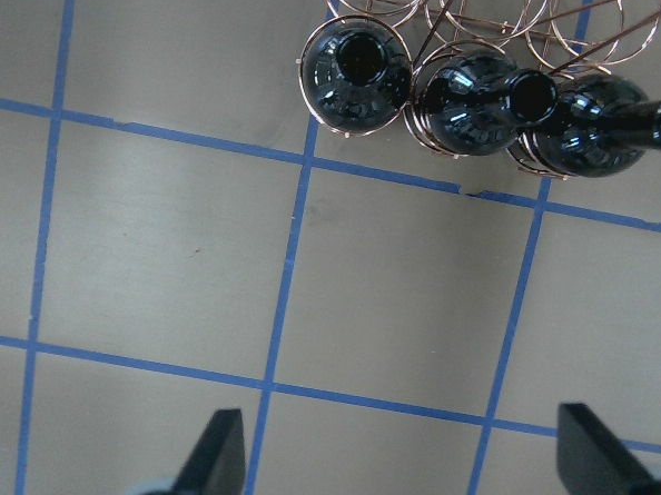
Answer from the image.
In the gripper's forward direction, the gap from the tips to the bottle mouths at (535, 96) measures 11 centimeters.
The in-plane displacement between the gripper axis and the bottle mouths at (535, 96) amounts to 8 centimeters right and 12 centimeters up.
